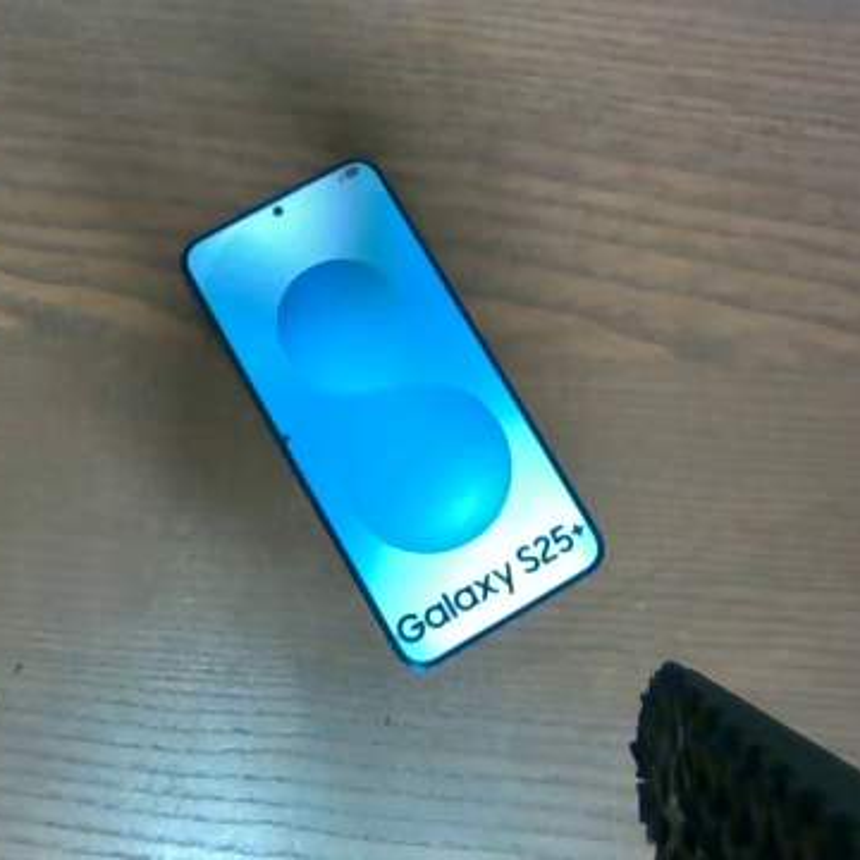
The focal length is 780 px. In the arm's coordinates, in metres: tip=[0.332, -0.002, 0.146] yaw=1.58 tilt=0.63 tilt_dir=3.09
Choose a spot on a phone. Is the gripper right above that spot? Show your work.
Phone: at (467, 536)
Going straight down, the gripper lands at: (288, 621)
Gap right in the picture: about 0.056 m
Gap up in the picture: about 0.028 m
Picture right, in the arm's axes = (cos(yaw), sin(yaw)) = (cos(1.58), sin(1.58)) = (-0.009, 1.000)
Picture up, in the arm's axes = (-sin(yaw), cos(yaw)) = (-1.000, -0.009)
Move = gap right * picture right + gap up * picture up = 0.056 * (-0.009, 1.000) + 0.028 * (-1.000, -0.009) = (-0.029, 0.056) m
Goal = tip + move = (0.332, -0.002) + (-0.029, 0.056) = (0.303, 0.054) m
Distance to move = sqrt((-0.029)^2 + 0.056^2) = 0.063 m
Lined up (within 0.02 m)? 0.063 >= 0.02, so no
